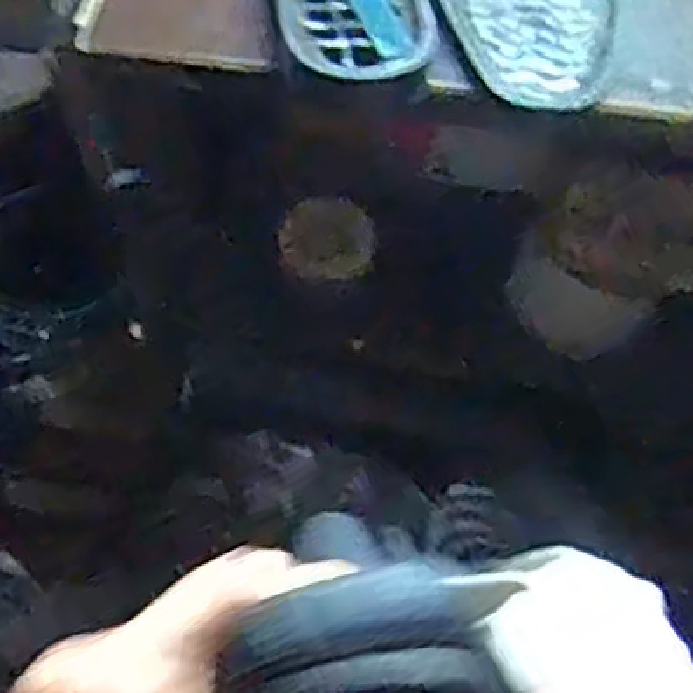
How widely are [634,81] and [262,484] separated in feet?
2.039

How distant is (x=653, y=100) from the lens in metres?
0.551

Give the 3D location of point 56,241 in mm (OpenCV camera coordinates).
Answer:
(-301, -109, 1034)

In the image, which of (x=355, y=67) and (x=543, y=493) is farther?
(x=543, y=493)

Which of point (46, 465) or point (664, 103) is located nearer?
point (664, 103)

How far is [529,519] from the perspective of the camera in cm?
101.8

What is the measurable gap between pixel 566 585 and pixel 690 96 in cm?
27.0

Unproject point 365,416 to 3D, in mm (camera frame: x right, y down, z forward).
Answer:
(18, 71, 1034)

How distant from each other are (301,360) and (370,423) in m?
0.095

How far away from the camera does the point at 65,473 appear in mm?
1001

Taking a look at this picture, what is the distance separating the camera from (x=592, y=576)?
55.9 centimetres

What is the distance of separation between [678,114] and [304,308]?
52.5cm

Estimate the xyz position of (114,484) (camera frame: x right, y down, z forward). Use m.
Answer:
(-0.238, 0.141, 1.024)

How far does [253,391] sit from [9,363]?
0.248 m

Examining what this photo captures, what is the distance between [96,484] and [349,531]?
263mm

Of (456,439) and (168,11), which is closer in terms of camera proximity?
(168,11)

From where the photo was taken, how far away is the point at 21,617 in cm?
94.4

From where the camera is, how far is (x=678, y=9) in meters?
0.590

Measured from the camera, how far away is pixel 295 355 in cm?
103.2

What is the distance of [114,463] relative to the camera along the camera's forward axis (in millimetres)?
1025

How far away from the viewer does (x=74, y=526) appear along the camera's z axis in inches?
39.31
